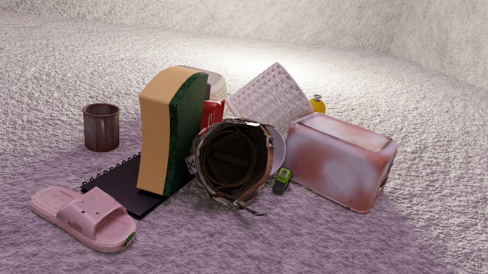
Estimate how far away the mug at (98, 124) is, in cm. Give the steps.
Opposite edges: (100, 103), (101, 151)
Actual size ≈ 12.7 cm
Size in pixels = √((101 - 100)² + (151 - 103)²) = 48 px
Focal length ≈ 350 px
Distance = focal length × actual size / size in pixels = 350 × 12.7 / 48 = 92.6 cm
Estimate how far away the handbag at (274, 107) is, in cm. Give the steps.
Opposite edges: (245, 107), (303, 107)
Actual size ≈ 20.9 cm
Size in pixels = 303 - 245 = 58 px
Distance = focal length × actual size / size in pixels = 350 × 20.9 / 58 = 126.1 cm
